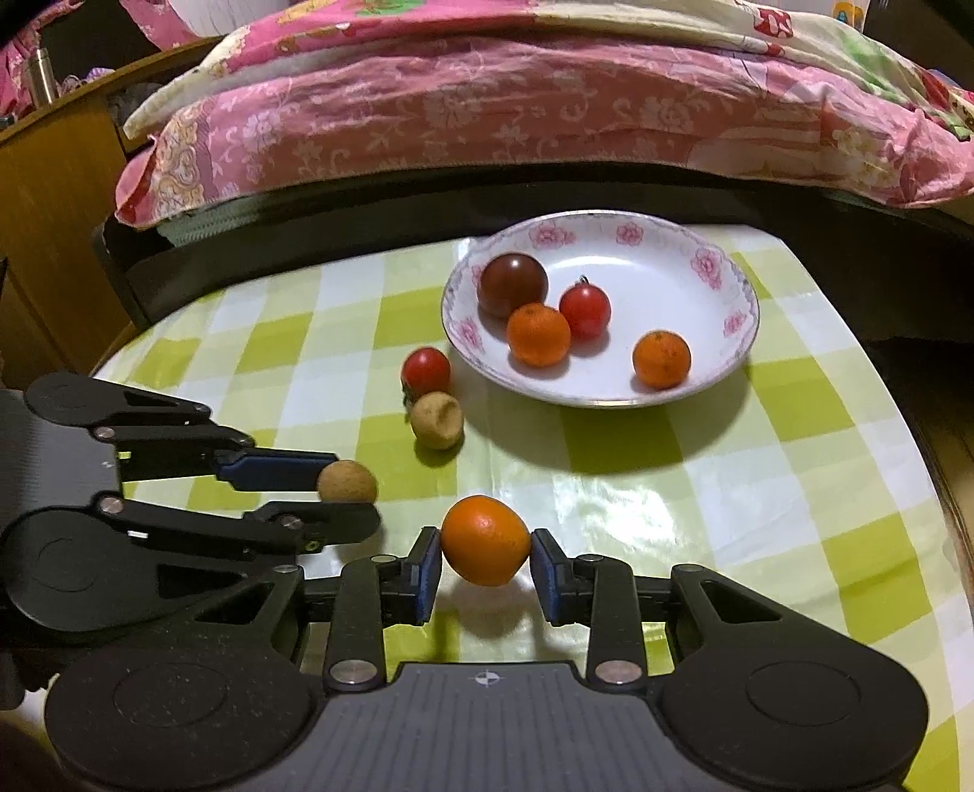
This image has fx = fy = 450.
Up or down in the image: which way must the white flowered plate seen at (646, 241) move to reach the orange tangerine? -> Down.
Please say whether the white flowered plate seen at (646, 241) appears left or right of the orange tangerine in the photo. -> Right.
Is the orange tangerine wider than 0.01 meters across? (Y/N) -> Y.
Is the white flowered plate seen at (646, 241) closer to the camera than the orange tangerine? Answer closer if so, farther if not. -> Farther.
